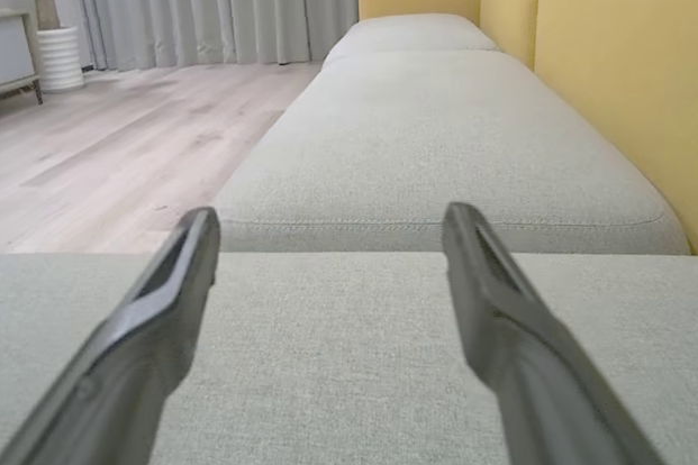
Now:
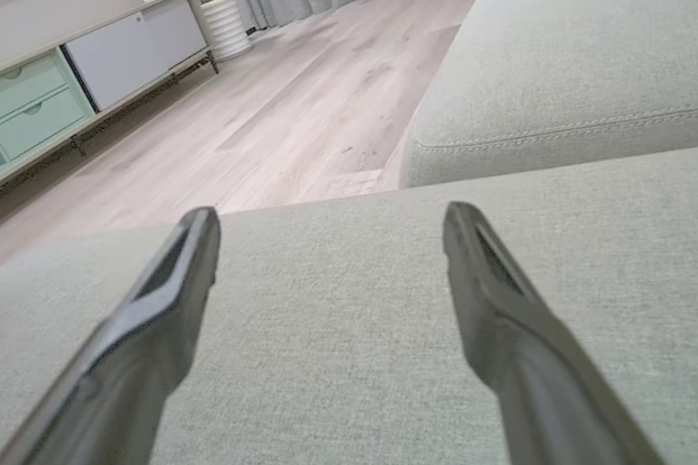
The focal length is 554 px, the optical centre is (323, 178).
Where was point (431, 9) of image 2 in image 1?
[269, 90]
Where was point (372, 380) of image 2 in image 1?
hidden
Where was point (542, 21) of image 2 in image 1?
[335, 132]
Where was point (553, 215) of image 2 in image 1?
[287, 286]
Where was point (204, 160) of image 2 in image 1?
[5, 193]
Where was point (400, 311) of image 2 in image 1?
hidden
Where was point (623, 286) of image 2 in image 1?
[311, 340]
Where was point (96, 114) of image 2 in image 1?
out of view
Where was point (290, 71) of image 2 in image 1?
[120, 119]
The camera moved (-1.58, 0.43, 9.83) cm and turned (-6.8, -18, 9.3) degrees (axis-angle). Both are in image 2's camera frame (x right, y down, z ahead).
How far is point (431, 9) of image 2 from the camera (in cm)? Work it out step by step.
In image 1: (269, 90)
Lens distortion: small
Corrected for the turn = (269, 90) rotated by (6.8, 18, -9.3) degrees = (426, 15)
Disparity in y = 15 - 9 = 6 px, too small to triangulate
Depth ~ 271.1 cm
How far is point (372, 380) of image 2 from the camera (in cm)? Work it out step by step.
In image 1: hidden, so can't triangulate
Depth ~ 23.5 cm
